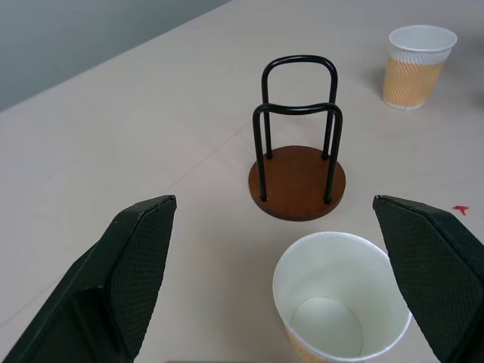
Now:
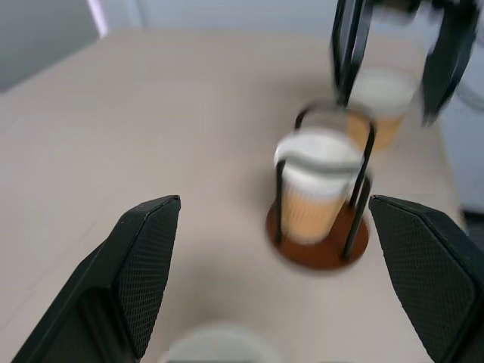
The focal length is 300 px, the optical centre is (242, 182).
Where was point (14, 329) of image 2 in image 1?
hidden
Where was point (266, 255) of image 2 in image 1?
hidden
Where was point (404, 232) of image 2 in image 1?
on the gripper
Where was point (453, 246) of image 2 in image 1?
on the gripper
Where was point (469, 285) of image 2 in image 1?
on the gripper
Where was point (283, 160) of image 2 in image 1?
moved
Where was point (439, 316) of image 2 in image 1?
on the gripper
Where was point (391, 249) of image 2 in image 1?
on the gripper
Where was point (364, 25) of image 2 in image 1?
out of view
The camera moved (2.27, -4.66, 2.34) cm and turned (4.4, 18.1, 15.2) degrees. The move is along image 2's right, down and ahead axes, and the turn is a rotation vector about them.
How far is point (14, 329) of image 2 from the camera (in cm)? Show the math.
In image 1: hidden, so can't triangulate
Estimated depth ≈ 26.3 cm
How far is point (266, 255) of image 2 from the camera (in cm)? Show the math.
In image 1: hidden, so can't triangulate
Estimated depth ≈ 29.4 cm
